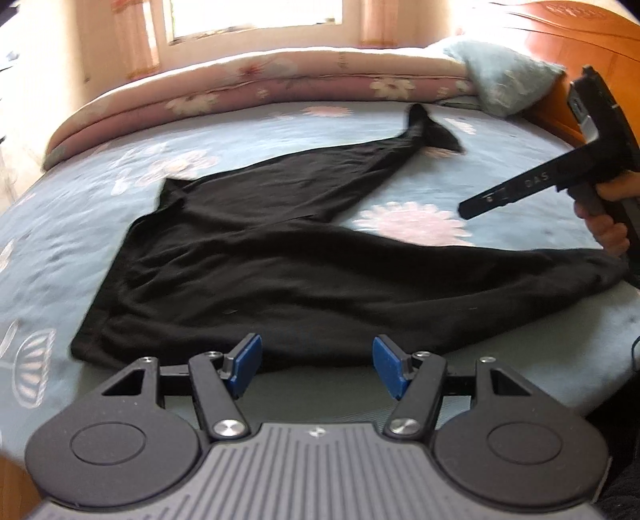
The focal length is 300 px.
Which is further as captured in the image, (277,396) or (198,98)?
(198,98)

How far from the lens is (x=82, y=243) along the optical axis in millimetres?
329

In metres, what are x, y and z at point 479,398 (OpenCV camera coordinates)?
(0.042, 0.036, 0.063)

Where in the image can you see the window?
(256,15)

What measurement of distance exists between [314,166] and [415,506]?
46.3cm

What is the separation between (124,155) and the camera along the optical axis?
23.73 inches

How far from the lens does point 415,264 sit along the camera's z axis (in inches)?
10.45

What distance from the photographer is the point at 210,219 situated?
0.34 meters

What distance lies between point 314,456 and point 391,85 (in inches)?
42.63

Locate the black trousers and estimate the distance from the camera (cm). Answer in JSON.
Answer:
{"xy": [248, 263], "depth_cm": 28.5}

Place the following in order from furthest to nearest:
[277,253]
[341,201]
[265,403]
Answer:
[341,201] > [277,253] > [265,403]

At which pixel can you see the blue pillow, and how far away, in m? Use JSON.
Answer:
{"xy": [504, 76], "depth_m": 0.756}

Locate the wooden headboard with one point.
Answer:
(579, 43)

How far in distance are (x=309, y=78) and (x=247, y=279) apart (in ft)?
2.78

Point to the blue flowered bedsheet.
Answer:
(499, 176)

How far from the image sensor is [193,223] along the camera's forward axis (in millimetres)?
340

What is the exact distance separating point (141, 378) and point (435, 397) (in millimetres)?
86

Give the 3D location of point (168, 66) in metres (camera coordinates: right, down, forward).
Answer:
(-1.210, -1.591, 1.778)

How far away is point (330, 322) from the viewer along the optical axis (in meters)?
0.23

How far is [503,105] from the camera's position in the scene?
797 millimetres

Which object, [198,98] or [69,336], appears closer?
[69,336]

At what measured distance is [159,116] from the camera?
0.80m
